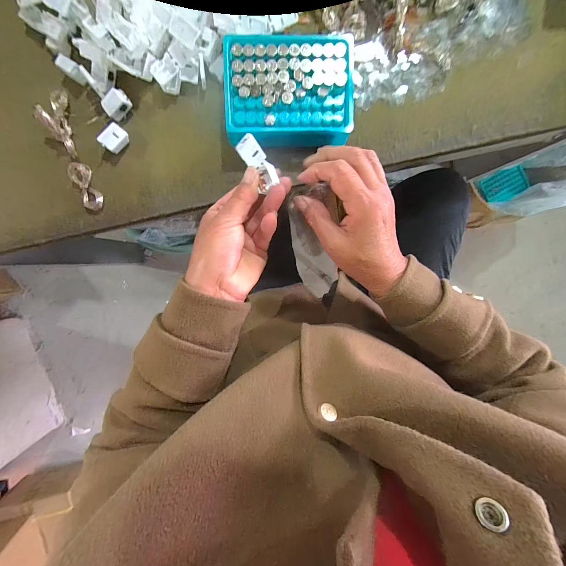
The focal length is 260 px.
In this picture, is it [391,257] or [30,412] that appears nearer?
[391,257]

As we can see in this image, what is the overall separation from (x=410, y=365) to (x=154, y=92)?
39.8 cm

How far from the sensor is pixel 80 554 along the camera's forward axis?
128 millimetres

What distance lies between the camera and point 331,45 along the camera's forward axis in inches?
10.19

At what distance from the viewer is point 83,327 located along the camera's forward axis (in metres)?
0.981

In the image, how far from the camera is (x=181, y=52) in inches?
10.78

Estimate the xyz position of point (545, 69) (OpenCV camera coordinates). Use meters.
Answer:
(0.306, -0.249, 0.303)

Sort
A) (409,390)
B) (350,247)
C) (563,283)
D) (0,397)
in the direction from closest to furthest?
(409,390) → (350,247) → (0,397) → (563,283)

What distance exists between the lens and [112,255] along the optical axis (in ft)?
2.548

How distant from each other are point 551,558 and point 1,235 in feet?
1.599

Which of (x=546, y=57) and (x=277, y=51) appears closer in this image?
(x=277, y=51)

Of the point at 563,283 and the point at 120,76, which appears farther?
the point at 563,283

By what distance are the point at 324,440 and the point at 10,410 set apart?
3.698 ft

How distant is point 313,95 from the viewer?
268 millimetres

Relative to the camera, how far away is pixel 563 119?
305 mm

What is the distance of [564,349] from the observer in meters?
1.139

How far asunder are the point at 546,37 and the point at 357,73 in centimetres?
22.2

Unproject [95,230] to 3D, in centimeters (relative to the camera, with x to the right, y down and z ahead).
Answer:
(-21.4, -6.0, 29.6)

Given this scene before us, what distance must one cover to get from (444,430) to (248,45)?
0.371 metres

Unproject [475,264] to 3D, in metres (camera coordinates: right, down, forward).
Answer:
(0.761, -0.072, 1.030)

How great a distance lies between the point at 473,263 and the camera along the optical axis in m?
1.029

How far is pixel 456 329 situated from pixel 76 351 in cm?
120.8

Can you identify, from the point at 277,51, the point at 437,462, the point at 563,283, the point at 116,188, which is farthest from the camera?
the point at 563,283
